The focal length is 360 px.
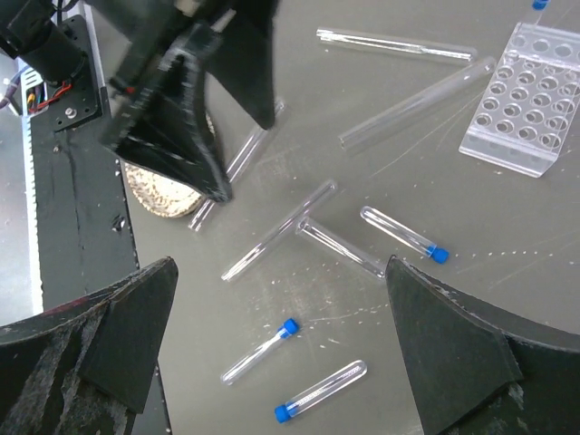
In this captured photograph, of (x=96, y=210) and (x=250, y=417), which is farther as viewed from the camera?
(x=96, y=210)

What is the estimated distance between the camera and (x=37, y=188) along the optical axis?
44.2 centimetres

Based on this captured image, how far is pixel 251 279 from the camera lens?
35.2 centimetres

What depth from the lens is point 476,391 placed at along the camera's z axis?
3.17 inches

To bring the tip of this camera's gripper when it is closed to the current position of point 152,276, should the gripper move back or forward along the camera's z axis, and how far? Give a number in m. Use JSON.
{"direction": "back", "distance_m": 0.025}

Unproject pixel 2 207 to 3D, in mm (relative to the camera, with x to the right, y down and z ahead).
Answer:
(-364, -17, 444)

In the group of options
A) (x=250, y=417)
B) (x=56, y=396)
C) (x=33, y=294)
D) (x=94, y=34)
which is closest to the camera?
(x=56, y=396)

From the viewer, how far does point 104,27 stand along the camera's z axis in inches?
20.44

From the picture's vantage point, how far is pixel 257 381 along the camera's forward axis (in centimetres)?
32.0

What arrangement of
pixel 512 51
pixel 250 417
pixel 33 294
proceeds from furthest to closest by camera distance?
pixel 33 294 → pixel 512 51 → pixel 250 417

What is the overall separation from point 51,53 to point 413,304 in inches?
21.03

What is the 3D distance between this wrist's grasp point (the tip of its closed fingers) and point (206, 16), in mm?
144

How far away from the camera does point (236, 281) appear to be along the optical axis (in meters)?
0.355

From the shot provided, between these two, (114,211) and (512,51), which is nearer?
(512,51)

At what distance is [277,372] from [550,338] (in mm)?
281

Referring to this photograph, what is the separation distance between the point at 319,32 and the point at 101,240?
35.8 centimetres

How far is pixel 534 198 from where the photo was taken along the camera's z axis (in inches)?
12.67

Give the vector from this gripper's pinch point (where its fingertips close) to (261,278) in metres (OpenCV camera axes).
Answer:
(-0.024, 0.037, 0.201)

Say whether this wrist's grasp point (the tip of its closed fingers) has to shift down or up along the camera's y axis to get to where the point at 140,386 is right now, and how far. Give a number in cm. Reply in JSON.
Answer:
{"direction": "down", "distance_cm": 3.4}

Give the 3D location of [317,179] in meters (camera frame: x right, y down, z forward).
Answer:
(0.029, -0.042, 0.372)

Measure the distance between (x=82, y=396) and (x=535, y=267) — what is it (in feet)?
1.122

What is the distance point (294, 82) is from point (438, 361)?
1.240ft

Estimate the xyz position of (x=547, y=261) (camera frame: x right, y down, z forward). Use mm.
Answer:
(223, 35, 303)

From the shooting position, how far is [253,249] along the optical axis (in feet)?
1.187

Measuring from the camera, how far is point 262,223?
0.369 meters

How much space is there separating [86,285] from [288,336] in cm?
23.0

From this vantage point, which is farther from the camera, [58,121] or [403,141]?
[58,121]
